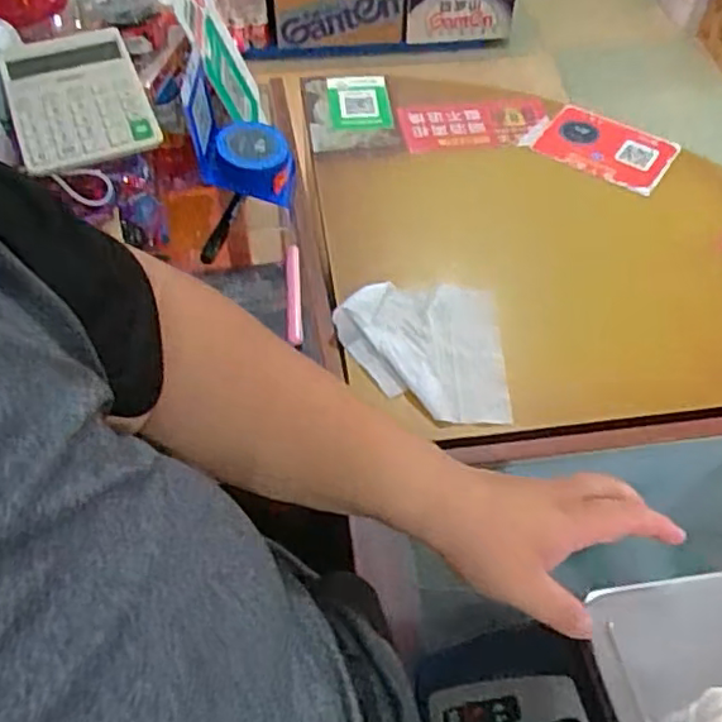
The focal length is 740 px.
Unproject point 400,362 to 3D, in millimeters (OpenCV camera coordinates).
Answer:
(38, 1, 720)

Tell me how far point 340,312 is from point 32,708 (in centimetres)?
55.5

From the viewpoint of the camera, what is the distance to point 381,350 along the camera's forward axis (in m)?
0.730

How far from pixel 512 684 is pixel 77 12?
2.845 feet

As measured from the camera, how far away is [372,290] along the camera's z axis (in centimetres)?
76.0

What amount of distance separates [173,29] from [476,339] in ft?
1.604

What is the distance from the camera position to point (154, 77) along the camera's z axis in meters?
0.818

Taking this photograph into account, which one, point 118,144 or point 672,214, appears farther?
point 672,214

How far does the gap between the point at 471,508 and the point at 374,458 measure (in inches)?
2.45

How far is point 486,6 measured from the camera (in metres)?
2.341

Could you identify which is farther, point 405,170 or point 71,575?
point 405,170

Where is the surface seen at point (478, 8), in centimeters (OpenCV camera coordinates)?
(37.4, -112.3, 234.5)

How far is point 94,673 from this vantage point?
0.772 ft

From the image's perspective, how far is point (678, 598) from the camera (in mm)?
490

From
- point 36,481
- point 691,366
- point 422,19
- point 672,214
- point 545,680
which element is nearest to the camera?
point 36,481

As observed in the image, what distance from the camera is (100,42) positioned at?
2.378ft

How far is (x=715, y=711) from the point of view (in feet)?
1.301

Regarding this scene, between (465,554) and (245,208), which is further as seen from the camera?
(245,208)

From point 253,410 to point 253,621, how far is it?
14.7 centimetres

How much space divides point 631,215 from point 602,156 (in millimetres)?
98

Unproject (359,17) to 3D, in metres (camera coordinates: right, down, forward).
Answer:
(-0.004, -1.080, 2.312)

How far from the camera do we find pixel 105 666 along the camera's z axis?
9.44 inches

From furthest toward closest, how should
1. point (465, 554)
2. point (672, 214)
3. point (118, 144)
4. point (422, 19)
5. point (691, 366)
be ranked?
point (422, 19)
point (672, 214)
point (691, 366)
point (118, 144)
point (465, 554)
